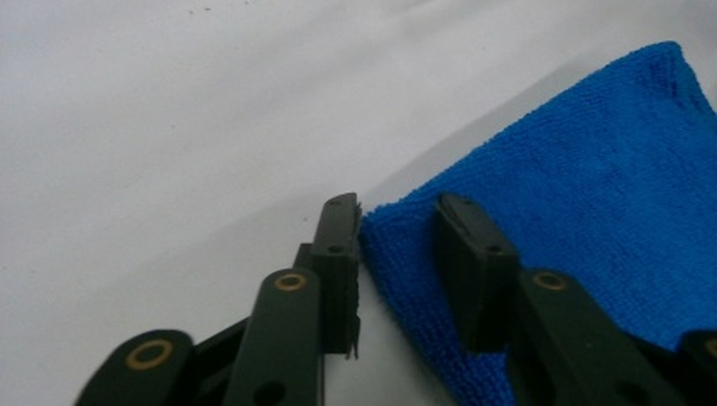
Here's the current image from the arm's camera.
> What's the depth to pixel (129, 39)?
~12.6 cm
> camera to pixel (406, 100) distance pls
~13.7 cm
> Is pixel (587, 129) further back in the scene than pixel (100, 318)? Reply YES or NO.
YES
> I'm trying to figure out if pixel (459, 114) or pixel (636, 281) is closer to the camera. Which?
Pixel (636, 281)
